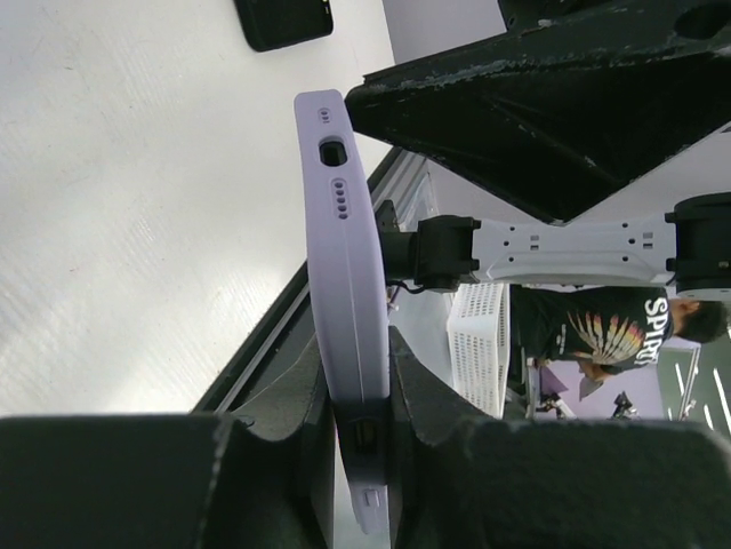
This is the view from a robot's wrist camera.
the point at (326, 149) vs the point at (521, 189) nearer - The point at (326, 149).
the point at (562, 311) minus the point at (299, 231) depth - 144.5 centimeters.
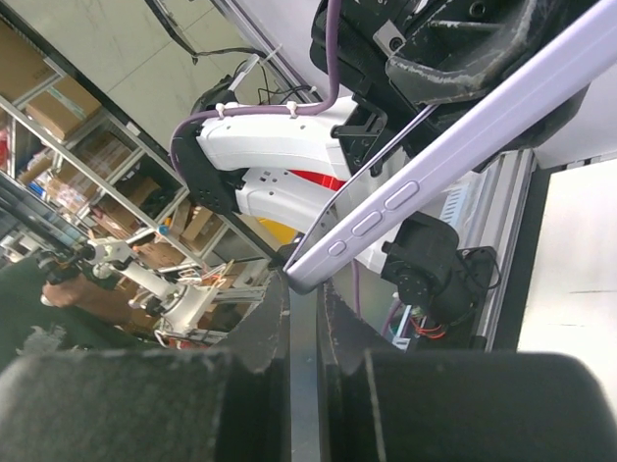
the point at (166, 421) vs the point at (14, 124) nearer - The point at (166, 421).
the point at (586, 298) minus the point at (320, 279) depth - 26.0 centimeters.
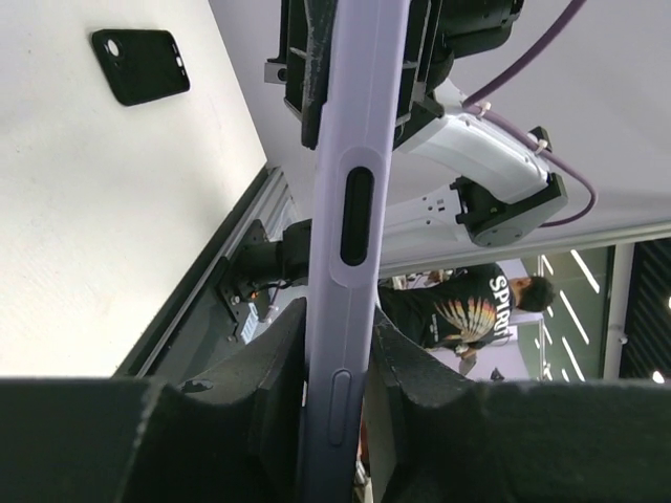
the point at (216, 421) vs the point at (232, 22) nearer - The point at (216, 421).
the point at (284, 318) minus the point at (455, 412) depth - 7.8 centimeters.
